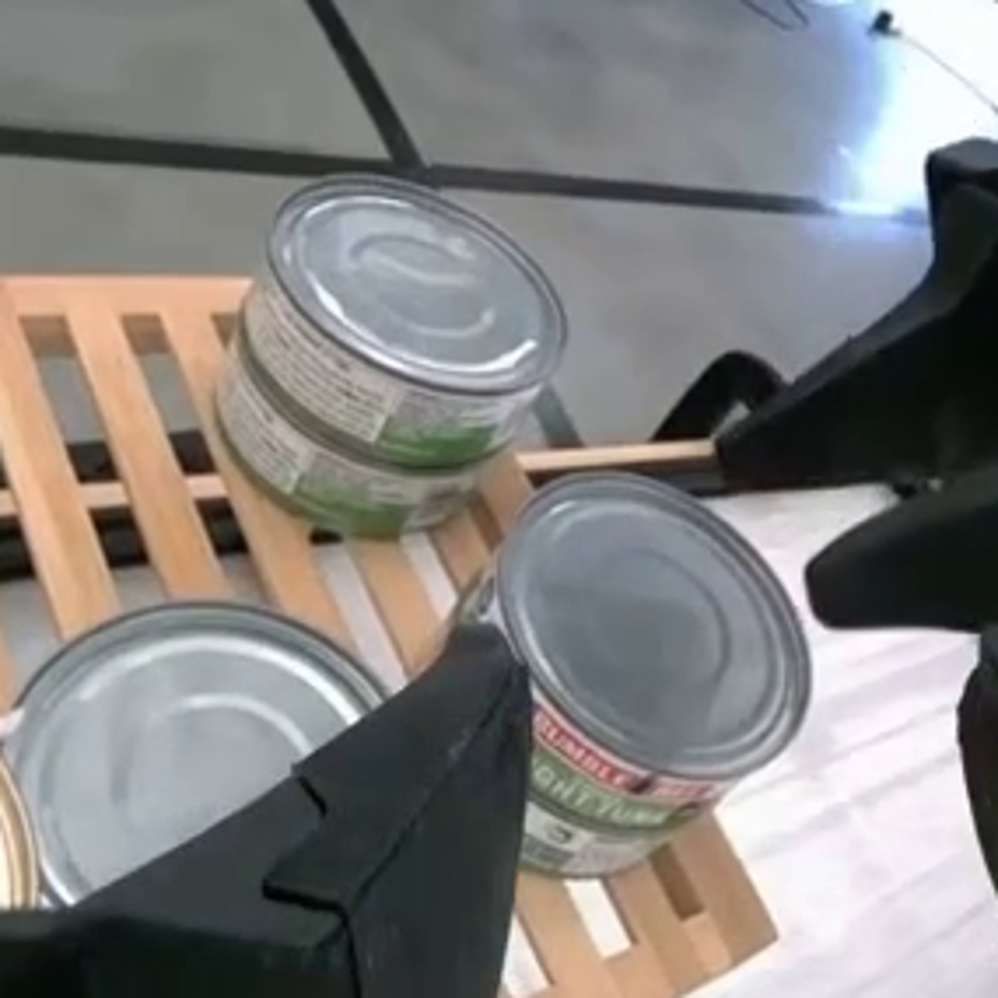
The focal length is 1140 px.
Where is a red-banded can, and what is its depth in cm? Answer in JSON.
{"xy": [632, 597], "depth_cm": 28.1}
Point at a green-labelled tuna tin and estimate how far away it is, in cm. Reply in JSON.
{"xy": [404, 316], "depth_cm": 31.1}
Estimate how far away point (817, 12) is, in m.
4.084
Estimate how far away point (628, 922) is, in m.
0.316
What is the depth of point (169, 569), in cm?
30.3
